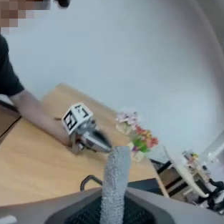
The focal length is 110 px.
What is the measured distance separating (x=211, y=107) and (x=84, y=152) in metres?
2.81

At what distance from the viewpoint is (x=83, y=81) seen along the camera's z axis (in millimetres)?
1416

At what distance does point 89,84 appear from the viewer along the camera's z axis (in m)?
1.45

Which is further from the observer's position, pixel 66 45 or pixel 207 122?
pixel 207 122

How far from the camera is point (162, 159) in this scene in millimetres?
2376

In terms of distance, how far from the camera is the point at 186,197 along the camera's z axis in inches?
75.67

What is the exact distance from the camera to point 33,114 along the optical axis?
41.3cm

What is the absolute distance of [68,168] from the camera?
356 millimetres

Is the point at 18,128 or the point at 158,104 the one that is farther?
the point at 158,104

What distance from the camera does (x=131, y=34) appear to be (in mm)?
1240

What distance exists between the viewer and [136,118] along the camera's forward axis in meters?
0.79

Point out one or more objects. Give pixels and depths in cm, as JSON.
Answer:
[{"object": "cloth", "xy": [116, 195], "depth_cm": 6.5}]

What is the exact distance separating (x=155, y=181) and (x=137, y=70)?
1.39 m

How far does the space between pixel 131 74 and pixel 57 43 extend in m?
1.00

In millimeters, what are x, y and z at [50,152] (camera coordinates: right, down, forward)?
(-243, 151, 368)

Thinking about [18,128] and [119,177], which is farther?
[18,128]

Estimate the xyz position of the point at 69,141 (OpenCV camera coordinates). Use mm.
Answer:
(-184, 121, 430)

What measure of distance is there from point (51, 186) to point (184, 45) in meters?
2.05
